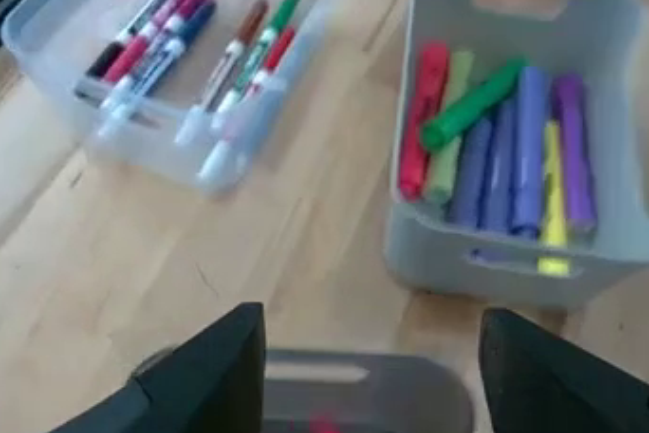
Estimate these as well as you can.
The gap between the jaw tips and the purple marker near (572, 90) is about 14.1 in.
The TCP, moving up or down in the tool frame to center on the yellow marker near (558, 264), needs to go 2.5 in down.
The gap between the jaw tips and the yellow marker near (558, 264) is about 8.7 in.
